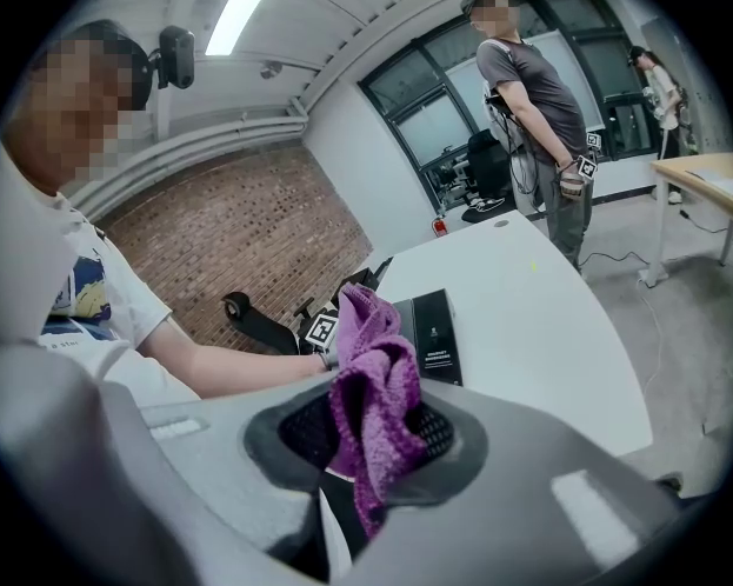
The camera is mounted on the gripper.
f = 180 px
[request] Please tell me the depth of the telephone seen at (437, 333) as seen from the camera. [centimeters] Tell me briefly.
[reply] The depth of the telephone seen at (437, 333) is 28.8 centimeters.
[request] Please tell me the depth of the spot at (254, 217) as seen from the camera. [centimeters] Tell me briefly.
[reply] The depth of the spot at (254, 217) is 162.4 centimeters.
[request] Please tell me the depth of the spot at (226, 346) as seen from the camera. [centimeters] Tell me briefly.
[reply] The depth of the spot at (226, 346) is 130.2 centimeters.
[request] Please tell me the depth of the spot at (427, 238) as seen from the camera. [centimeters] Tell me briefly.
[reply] The depth of the spot at (427, 238) is 235.0 centimeters.
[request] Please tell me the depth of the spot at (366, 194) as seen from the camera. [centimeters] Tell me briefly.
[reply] The depth of the spot at (366, 194) is 232.8 centimeters.
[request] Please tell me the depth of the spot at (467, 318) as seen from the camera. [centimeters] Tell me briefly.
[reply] The depth of the spot at (467, 318) is 35.4 centimeters.
